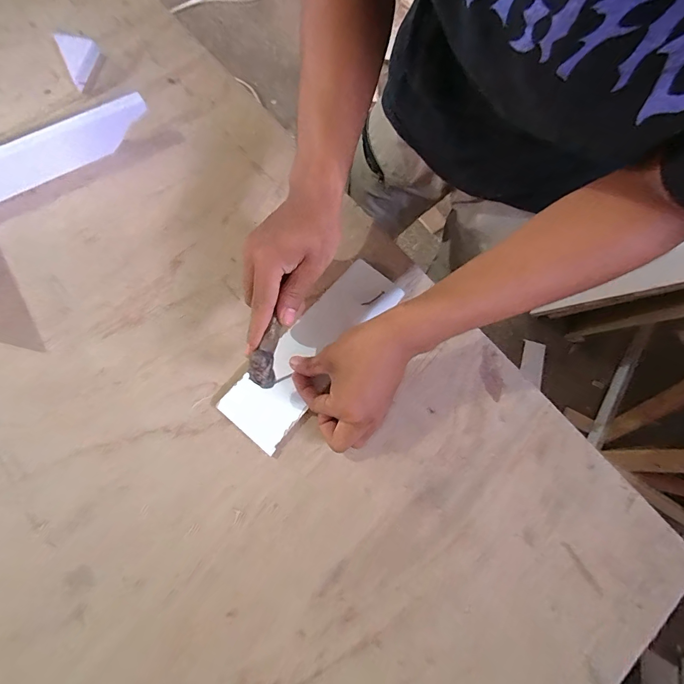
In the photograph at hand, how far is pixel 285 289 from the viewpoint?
1.139 feet

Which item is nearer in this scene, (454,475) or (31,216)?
(454,475)

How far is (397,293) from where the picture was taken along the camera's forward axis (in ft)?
1.462

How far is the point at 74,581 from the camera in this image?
0.345 m

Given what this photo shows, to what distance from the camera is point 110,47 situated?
54.2cm

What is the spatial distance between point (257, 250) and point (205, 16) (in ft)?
6.318

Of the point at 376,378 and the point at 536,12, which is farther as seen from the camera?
the point at 376,378

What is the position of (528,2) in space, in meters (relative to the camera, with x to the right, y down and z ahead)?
(0.110, -0.200, 0.218)

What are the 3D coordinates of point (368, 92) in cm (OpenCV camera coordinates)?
(2.6, -24.8, 36.6)

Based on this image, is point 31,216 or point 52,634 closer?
point 52,634

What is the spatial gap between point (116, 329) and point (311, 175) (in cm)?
27.9

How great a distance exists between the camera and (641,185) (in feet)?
1.002

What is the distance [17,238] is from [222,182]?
259 millimetres

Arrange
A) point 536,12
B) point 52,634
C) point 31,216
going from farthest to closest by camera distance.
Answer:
point 31,216 → point 52,634 → point 536,12

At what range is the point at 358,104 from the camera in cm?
36.2

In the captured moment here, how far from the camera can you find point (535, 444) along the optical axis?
1.349 feet

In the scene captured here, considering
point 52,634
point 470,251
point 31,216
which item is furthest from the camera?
point 470,251

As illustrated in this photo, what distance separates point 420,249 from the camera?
1.396m

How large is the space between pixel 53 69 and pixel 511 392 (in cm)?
76.8

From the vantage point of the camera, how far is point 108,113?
17.79 inches

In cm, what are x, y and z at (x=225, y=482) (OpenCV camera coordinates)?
(-11.9, 14.2, 38.0)

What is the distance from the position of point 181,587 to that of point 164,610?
0.84 inches

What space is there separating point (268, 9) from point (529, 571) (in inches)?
83.99
